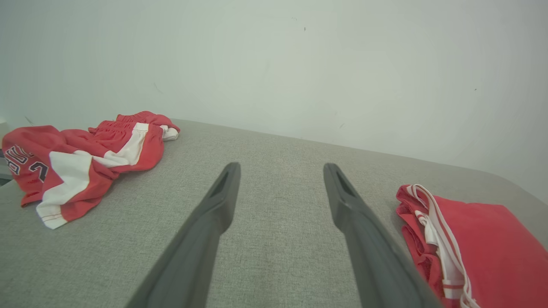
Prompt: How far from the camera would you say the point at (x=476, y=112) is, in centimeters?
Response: Depth: 64.7cm.

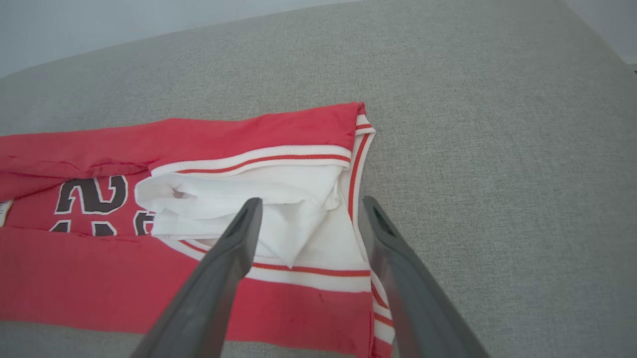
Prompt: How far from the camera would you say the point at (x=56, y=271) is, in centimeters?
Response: Depth: 18.2cm.

